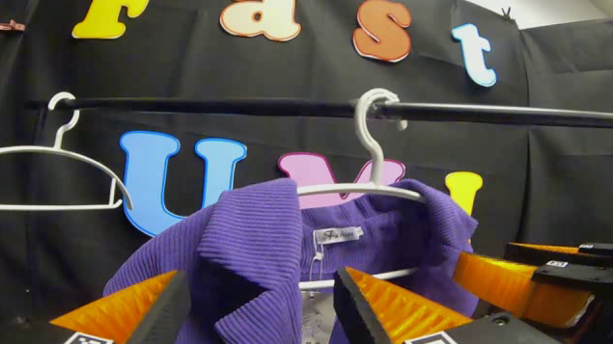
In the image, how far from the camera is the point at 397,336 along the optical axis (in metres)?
0.09

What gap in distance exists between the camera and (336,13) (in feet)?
2.70

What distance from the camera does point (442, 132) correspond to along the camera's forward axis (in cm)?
80.2

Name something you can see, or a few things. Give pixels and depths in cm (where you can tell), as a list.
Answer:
- black rail (244, 107): 26.9 cm
- empty white hanger (27, 180)
- purple ribbed cardigan (264, 277): 17.2 cm
- loaded white hanger (378, 165)

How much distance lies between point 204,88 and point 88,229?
1.676ft

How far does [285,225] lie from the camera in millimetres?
194

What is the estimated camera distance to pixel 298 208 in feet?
0.68

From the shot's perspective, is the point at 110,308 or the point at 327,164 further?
the point at 327,164

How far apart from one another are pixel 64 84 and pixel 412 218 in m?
0.89

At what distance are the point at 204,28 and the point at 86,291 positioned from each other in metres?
0.88

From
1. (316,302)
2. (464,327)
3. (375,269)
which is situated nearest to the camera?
(464,327)

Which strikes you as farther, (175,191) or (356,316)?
(175,191)

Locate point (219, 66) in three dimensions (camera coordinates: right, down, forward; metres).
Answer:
(-0.221, -0.308, 0.726)

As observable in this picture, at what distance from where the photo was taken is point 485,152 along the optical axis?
824 millimetres

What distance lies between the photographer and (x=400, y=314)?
0.11 meters

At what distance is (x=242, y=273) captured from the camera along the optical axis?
17.0cm

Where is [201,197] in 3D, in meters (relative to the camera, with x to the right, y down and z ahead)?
(-0.242, 0.072, 0.688)

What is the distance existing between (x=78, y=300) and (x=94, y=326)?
795 millimetres
